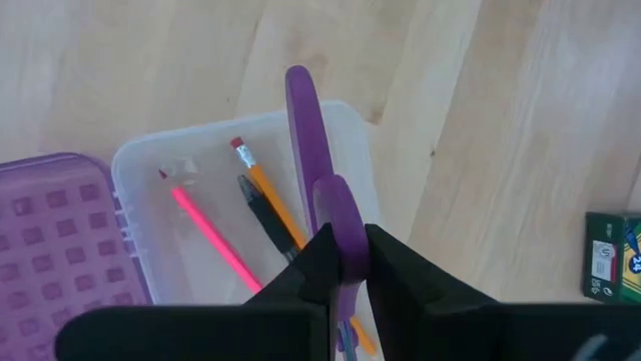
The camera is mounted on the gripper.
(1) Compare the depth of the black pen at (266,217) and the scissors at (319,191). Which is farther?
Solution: The black pen is the farther one.
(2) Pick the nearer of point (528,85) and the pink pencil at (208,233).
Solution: The pink pencil at (208,233) is in front.
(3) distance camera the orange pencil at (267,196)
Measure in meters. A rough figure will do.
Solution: 0.20 m.
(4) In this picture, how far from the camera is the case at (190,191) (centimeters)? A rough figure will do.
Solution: Roughly 20 cm.
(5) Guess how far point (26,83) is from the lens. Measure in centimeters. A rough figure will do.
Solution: I'd estimate 17 cm.
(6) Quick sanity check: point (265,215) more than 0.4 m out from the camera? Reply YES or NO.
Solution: NO
